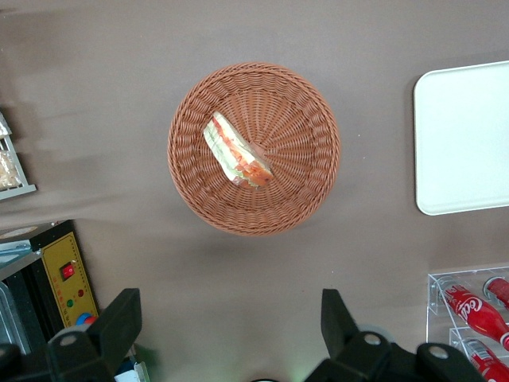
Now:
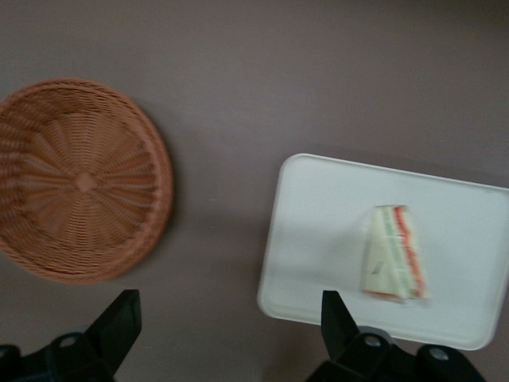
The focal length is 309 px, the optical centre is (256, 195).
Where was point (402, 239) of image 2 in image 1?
out of view
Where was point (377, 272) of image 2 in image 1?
out of view
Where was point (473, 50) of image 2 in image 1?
out of view
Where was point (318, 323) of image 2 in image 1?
[469, 210]
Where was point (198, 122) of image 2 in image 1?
[333, 72]
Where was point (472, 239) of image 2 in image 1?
out of view
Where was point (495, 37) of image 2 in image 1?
out of view
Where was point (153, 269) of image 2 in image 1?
[324, 207]
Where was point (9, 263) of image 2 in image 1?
[206, 238]
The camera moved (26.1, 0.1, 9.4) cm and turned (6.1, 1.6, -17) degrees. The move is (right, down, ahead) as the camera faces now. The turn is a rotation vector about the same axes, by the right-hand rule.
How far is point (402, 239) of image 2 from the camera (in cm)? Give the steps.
Same point in image 1: out of view, so can't triangulate
Estimated depth ~ 42.9 cm
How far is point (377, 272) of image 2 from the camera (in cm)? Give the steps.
Same point in image 1: out of view, so can't triangulate
Estimated depth ~ 45.2 cm
